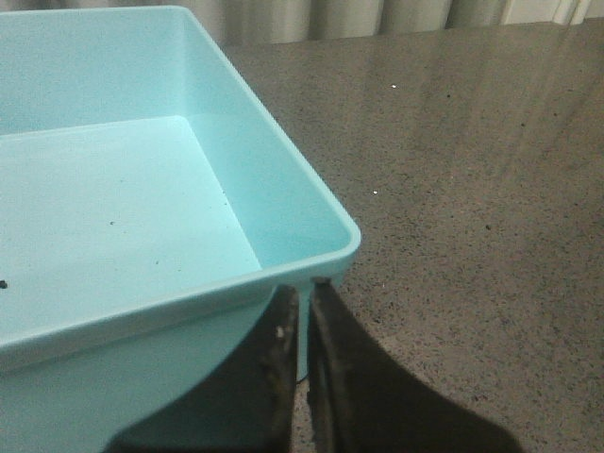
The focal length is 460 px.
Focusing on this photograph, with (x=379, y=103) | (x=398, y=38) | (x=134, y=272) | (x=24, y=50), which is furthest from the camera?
(x=398, y=38)

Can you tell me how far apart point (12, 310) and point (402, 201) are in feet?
0.93

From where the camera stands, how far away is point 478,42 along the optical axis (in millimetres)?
731

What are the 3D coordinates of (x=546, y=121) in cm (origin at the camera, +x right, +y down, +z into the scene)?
(28.2, -10.0, 54.2)

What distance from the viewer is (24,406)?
162mm

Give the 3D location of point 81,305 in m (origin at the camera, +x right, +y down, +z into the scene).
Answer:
(-0.128, 0.057, 0.272)

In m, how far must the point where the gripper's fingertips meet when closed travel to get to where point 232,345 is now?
0.09

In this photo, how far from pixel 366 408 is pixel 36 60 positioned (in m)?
0.40

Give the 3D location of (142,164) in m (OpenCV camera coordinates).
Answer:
(-0.130, -0.035, 0.381)

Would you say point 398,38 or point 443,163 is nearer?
point 443,163

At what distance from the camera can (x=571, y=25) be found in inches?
34.06

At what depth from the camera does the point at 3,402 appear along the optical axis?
0.16 metres

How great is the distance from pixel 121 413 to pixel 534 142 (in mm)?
469

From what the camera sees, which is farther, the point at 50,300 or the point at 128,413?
the point at 50,300

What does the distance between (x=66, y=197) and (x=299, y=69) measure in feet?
1.10

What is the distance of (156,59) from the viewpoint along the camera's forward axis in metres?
0.40

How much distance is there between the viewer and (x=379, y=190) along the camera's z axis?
0.40 m

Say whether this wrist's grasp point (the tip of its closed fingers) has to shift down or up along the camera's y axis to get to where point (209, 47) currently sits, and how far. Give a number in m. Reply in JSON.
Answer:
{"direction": "up", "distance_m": 0.150}

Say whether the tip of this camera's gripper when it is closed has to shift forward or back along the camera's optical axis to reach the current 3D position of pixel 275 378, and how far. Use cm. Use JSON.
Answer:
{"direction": "back", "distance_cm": 4.6}

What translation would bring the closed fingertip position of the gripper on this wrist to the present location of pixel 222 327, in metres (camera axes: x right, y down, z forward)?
(-0.031, 0.014, 0.065)

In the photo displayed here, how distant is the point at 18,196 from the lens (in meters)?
0.34

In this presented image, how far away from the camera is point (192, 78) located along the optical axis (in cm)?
39.6

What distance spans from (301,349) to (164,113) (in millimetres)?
377

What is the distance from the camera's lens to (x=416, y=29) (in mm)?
725

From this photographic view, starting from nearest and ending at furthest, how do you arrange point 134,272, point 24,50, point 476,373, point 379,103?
point 476,373, point 134,272, point 24,50, point 379,103

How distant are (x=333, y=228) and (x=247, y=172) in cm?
11.4

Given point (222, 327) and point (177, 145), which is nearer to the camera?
point (222, 327)
